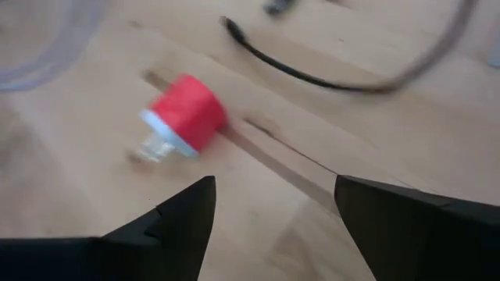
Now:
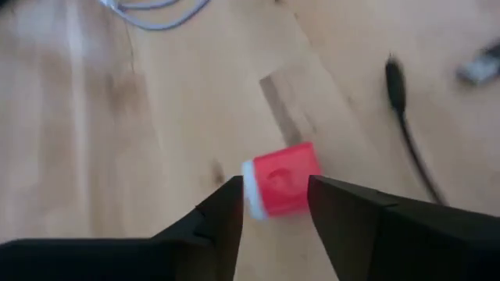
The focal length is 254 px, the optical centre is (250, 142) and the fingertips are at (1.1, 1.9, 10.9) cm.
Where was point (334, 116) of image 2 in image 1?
[207, 70]
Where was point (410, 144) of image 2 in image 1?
[260, 56]
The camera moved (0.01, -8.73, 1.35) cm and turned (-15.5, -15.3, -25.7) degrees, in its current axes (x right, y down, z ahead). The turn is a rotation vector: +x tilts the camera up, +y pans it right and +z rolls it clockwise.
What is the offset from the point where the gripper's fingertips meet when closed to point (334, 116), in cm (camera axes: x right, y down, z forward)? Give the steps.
Same point in image 1: (207, 70)
Lens distortion: small
With the camera's turn undone = (207, 70) rotated by (15.5, 15.3, 25.7) degrees = (330, -9)
Disparity in y = -9 − 116 = -125 px
Pixels from centre = -9 − 142 = -151 px
Depth = (focal length × move down − pixels from centre × move ahead) ÷ disparity = (254 × (-8.73) − (-151) × 1.35) ÷ (-125) = (-2217.42 − (-203.85)) ÷ (-125) = -2013.57 ÷ (-125) = 16.1 cm
Right of the camera = (x − centre x) × depth ÷ focal length = (334 − 250) × 16.1 ÷ 254 = 5.3 cm
Down from the camera = (y − centre y) × depth ÷ focal length = (116 − 142) × 16.1 ÷ 254 = -1.6 cm
From the fingertips = (right, down, depth) − fingertips = (5.3, -1.6, 16.1) − (1.1, 1.9, 10.9) = (4.2, -3.5, 5.2) cm
Between the fingers? no
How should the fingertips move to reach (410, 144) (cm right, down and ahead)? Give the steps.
Same point in image 1: (260, 56)
Lens distortion: small
With the camera's turn undone = (260, 56) rotated by (15.5, 15.3, 25.7) degrees = (398, -5)
Disparity in y = -5 − 144 = -149 px
Pixels from centre = -5 − 142 = -147 px
Depth = (focal length × move down − pixels from centre × move ahead) ÷ disparity = (254 × (-8.73) − (-147) × 1.35) ÷ (-149) = (-2217.42 − (-198.45)) ÷ (-149) = -2018.97 ÷ (-149) = 13.6 cm
Right of the camera = (x − centre x) × depth ÷ focal length = (410 − 250) × 13.6 ÷ 254 = 8.6 cm
Down from the camera = (y − centre y) × depth ÷ focal length = (144 − 142) × 13.6 ÷ 254 = 0.1 cm
From the fingertips = (right, down, depth) − fingertips = (8.6, 0.1, 13.6) − (1.1, 1.9, 10.9) = (7.5, -1.8, 2.7) cm
Between the fingers? no
